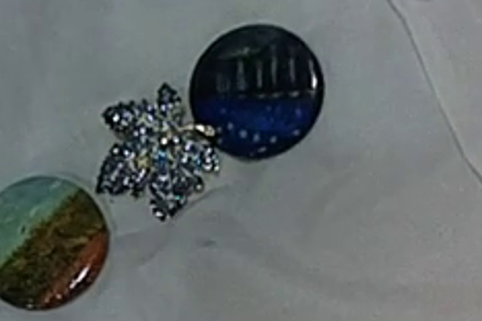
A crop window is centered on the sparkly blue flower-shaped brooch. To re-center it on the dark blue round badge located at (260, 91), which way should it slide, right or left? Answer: right
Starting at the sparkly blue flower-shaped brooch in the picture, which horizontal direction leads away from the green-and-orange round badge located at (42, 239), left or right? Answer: right
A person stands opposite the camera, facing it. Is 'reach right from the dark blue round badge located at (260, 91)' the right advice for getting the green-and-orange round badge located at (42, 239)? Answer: yes
